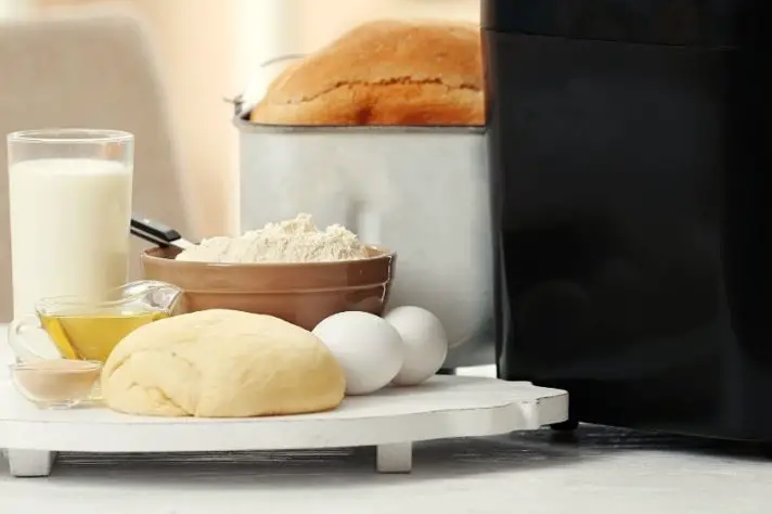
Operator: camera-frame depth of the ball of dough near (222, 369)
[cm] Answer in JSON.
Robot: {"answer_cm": 166}
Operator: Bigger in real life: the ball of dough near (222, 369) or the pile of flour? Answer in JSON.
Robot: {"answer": "ball of dough"}
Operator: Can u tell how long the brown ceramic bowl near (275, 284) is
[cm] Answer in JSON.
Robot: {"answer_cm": 14}
